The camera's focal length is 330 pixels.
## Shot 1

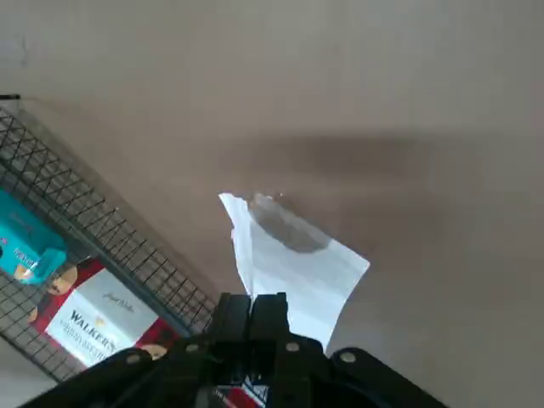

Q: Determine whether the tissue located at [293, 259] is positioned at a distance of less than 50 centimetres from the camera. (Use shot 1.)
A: Yes.
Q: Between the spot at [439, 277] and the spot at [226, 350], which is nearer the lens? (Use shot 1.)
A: The spot at [226, 350].
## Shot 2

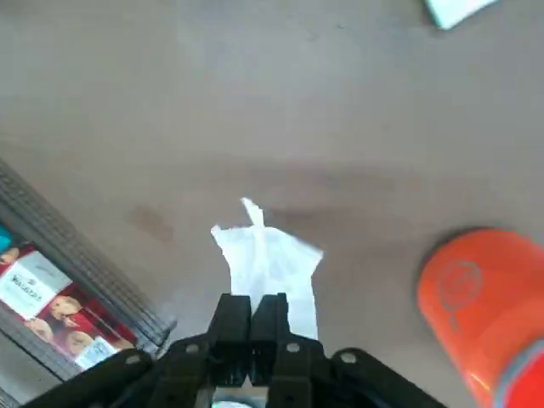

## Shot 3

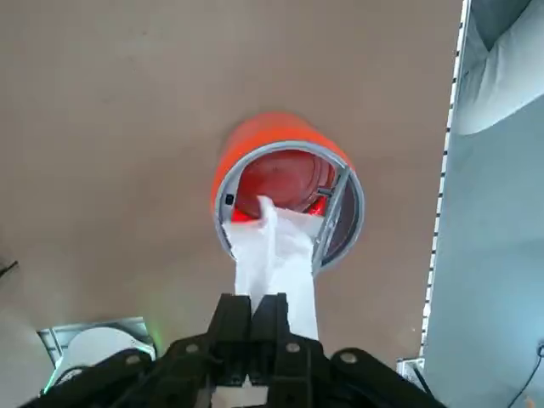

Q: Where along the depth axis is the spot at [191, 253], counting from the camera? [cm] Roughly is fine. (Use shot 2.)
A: 51 centimetres.
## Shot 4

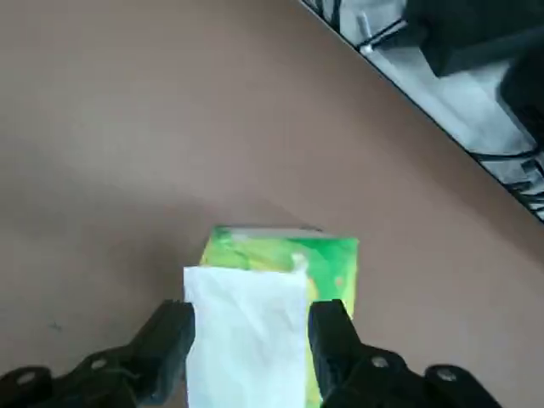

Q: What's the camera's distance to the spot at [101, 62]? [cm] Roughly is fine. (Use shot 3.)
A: 47 centimetres.
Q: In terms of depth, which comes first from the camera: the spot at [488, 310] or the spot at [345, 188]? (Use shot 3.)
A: The spot at [345, 188].
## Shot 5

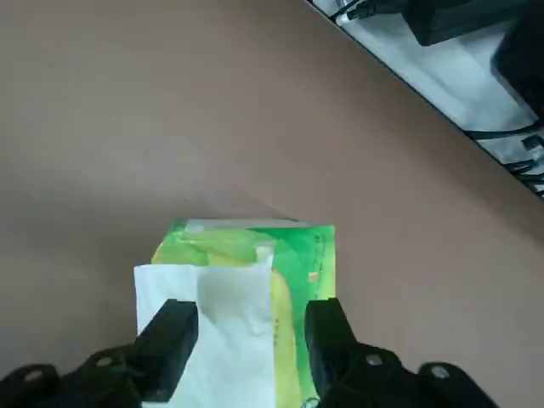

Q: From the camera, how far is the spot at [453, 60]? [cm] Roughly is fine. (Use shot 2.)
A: 40 centimetres.
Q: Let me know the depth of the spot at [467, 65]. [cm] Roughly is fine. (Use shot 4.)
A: 29 centimetres.
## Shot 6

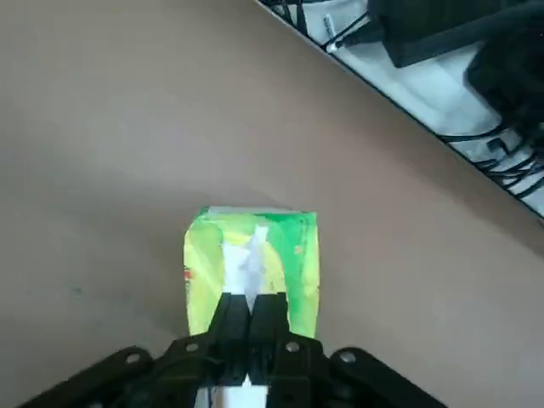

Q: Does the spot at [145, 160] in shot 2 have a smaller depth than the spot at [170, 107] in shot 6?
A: No.
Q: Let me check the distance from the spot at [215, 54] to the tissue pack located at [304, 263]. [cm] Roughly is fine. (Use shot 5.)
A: 17 centimetres.
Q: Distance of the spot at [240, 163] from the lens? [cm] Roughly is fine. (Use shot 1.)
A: 27 centimetres.
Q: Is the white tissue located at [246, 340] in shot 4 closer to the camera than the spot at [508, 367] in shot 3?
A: Yes.
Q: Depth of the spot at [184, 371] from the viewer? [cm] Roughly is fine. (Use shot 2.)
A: 9 centimetres.
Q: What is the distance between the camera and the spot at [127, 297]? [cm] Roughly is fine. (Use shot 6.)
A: 30 centimetres.
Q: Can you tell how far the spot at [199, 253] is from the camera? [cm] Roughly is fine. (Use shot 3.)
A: 59 centimetres.
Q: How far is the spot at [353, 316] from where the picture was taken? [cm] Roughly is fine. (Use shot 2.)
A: 52 centimetres.
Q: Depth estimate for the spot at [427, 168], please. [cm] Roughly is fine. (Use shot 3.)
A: 57 centimetres.
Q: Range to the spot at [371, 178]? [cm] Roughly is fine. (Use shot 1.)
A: 25 centimetres.
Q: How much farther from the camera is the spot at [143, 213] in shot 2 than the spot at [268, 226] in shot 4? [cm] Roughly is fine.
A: 22 centimetres.
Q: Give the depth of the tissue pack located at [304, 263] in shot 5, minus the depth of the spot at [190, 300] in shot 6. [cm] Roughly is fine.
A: -8 centimetres.
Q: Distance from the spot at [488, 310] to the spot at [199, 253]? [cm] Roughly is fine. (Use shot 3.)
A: 167 centimetres.
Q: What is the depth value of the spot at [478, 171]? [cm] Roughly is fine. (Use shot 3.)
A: 137 centimetres.
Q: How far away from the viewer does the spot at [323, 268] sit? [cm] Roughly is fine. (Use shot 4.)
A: 22 centimetres.
